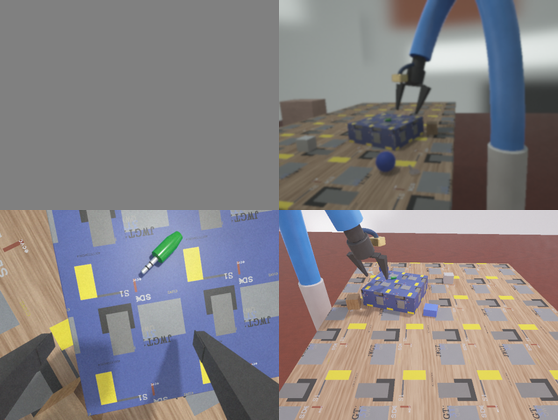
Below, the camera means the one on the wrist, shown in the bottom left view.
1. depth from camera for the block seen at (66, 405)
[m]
0.146 m
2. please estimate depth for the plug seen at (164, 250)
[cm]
11.1 cm
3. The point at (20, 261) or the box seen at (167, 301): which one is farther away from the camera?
the point at (20, 261)
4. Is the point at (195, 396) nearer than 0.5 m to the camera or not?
yes
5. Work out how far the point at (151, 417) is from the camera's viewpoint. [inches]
7.6 in
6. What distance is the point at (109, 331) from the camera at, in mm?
121 mm
